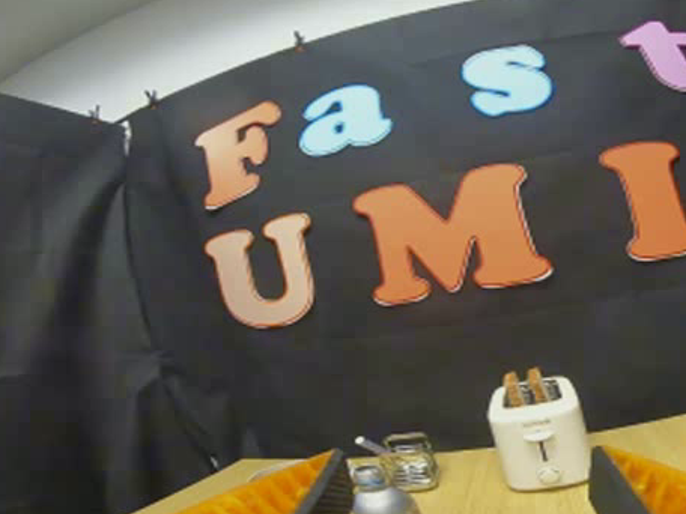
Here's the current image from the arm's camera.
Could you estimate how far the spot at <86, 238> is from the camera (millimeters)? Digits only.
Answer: 1405
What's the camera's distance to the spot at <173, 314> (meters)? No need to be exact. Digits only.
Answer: 1.43
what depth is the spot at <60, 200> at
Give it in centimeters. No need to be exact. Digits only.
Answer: 136
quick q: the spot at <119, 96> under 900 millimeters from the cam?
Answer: no
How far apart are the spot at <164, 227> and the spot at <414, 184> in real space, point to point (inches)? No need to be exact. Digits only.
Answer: 32
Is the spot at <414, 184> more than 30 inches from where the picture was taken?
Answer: yes
